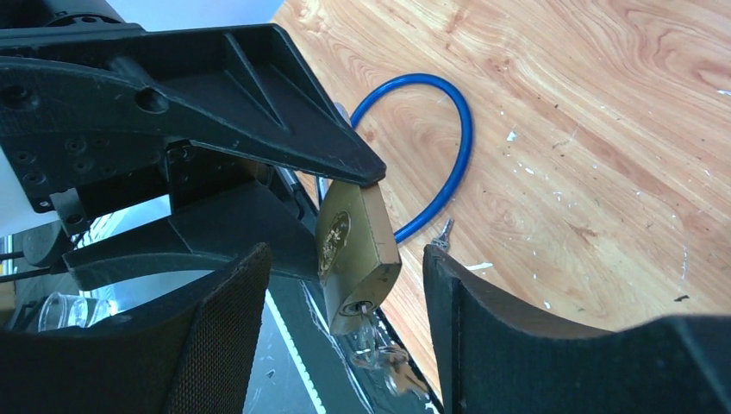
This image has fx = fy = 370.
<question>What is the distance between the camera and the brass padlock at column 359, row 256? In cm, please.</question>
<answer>13.3 cm</answer>
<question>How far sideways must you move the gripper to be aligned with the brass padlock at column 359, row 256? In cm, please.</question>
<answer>right 0.5 cm</answer>
